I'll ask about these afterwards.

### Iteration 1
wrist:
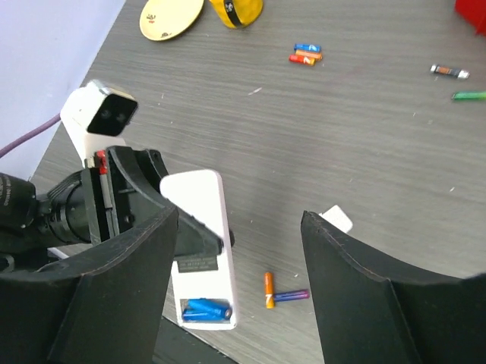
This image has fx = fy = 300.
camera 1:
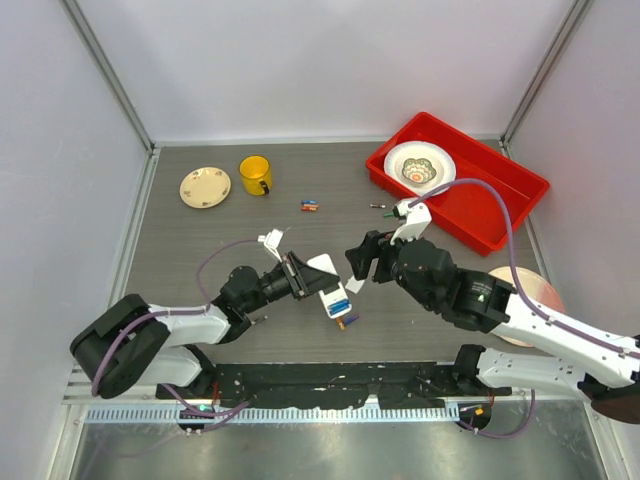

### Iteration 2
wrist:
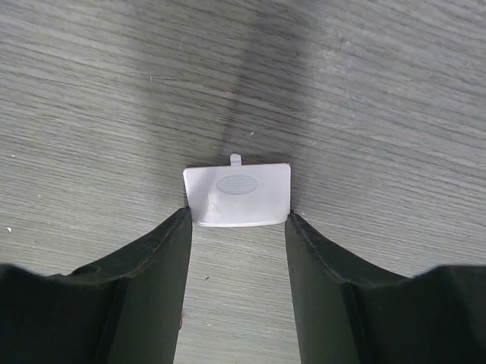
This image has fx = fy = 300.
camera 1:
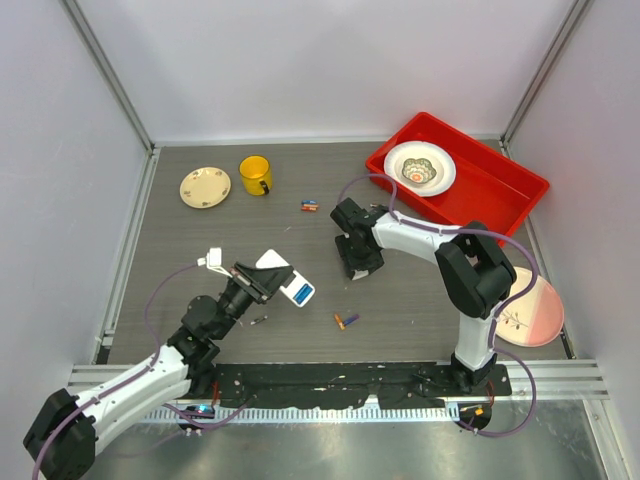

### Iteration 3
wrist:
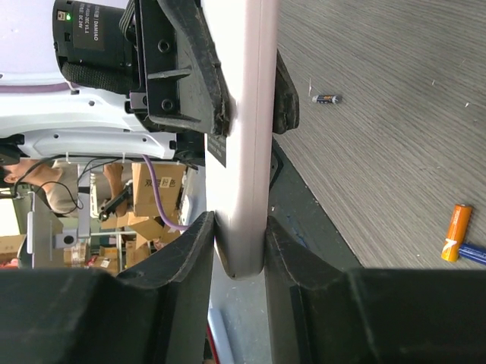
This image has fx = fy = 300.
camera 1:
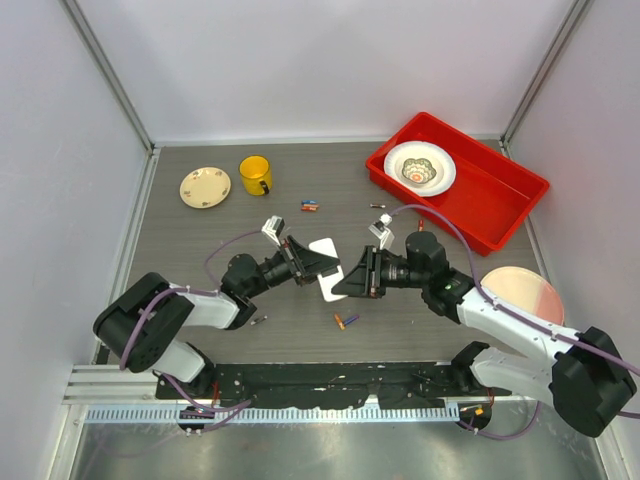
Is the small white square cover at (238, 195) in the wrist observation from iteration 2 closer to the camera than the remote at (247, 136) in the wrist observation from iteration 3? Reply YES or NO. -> NO
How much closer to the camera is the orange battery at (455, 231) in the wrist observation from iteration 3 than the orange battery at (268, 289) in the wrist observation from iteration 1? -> 161 mm
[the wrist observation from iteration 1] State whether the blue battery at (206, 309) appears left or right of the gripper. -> Left
